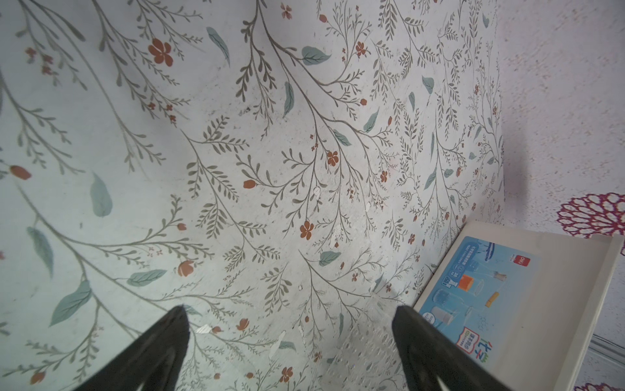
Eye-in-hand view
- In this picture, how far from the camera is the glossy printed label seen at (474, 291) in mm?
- 344 millimetres
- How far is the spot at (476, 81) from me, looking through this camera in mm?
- 359 millimetres
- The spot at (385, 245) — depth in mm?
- 309 millimetres
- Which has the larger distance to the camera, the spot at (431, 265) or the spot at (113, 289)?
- the spot at (431, 265)
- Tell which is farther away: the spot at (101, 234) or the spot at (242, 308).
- the spot at (242, 308)
